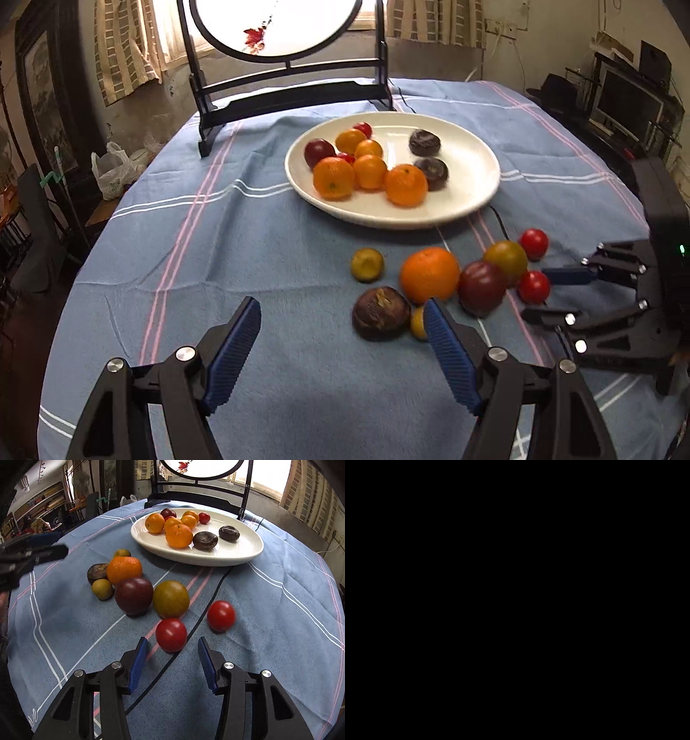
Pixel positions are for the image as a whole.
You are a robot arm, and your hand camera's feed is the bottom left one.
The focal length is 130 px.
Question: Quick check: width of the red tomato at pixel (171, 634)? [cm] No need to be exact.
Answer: I'd estimate 3 centimeters.

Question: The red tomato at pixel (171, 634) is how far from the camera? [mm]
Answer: 109 millimeters or so.

